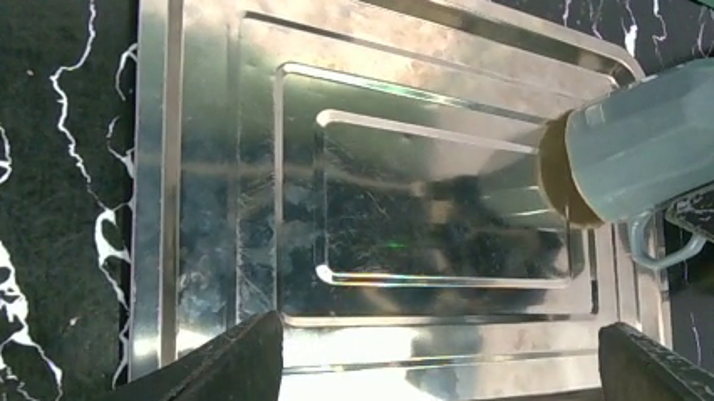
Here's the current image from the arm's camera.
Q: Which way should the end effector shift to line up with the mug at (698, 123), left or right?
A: Looks like right.
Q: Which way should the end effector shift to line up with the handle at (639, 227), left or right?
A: Looks like right.
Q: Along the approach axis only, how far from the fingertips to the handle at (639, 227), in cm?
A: The handle at (639, 227): 23.0 cm.
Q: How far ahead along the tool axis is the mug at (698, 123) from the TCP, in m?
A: That'd be 0.205 m.
